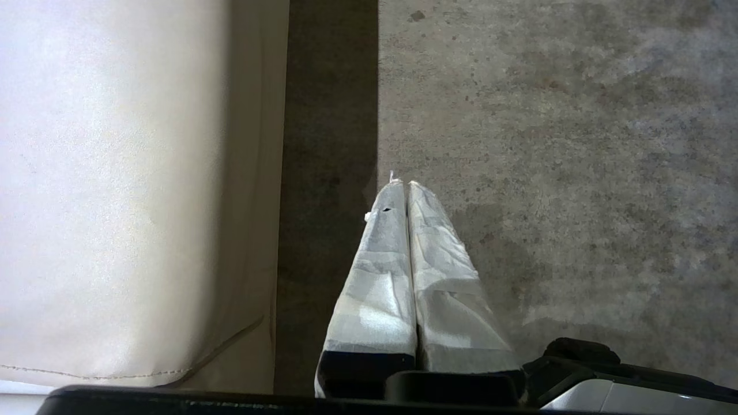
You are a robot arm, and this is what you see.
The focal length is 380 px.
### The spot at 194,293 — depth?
0.193 m

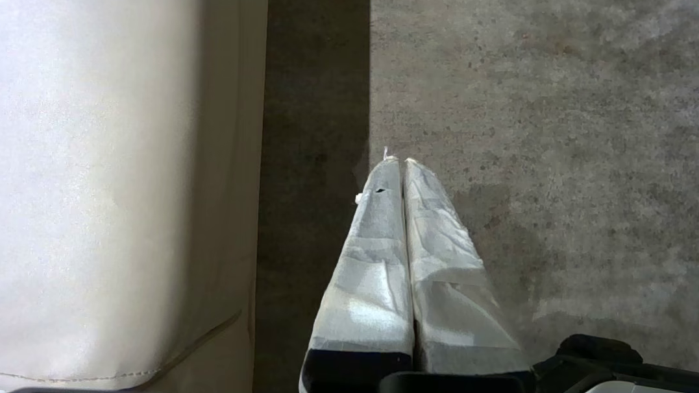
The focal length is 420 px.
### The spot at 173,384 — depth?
0.239 m

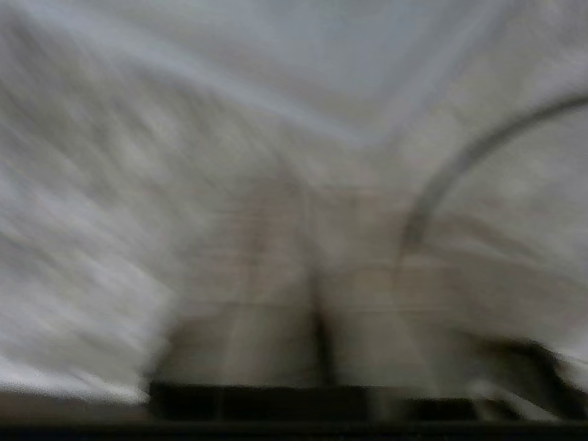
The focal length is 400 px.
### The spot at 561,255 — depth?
0.490 m

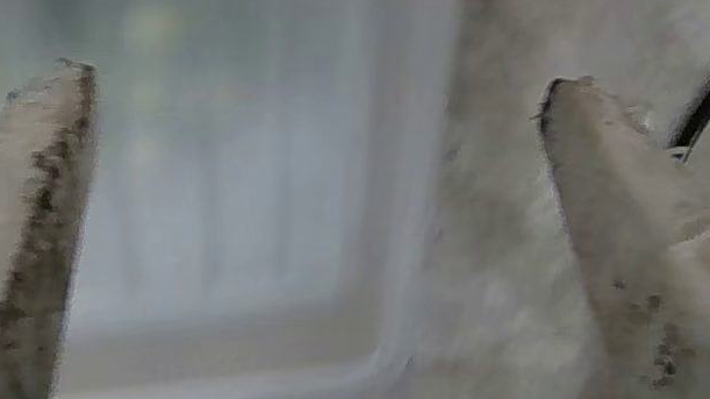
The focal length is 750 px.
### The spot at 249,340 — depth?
0.318 m

